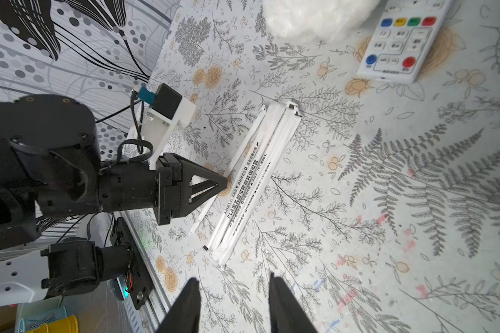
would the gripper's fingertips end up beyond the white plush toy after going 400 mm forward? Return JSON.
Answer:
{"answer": true}
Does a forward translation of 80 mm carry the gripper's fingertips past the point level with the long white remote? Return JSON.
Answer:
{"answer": false}
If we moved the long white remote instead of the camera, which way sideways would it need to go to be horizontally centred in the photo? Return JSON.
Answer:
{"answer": "left"}
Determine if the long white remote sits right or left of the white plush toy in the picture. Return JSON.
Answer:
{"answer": "right"}
